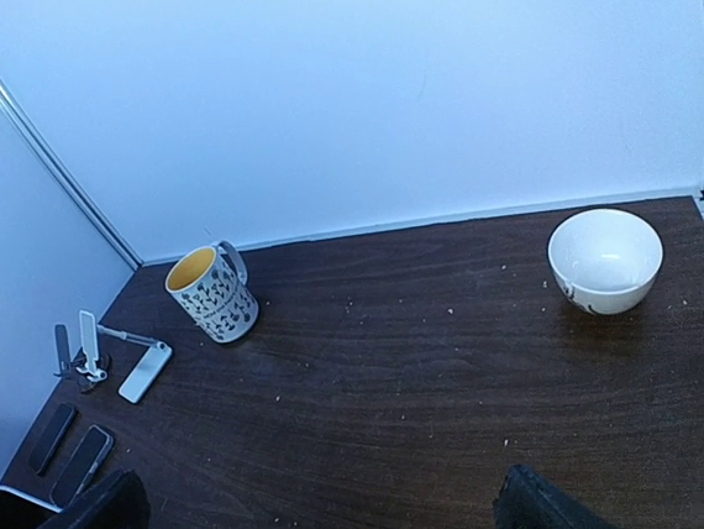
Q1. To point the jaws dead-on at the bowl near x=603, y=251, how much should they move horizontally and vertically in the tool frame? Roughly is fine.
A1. Move 30 cm right and 4 cm down.

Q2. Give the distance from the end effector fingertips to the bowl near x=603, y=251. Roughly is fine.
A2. The gap is 42 cm.

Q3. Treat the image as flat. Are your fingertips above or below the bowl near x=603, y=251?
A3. In the image, the fingertips are below the bowl near x=603, y=251.

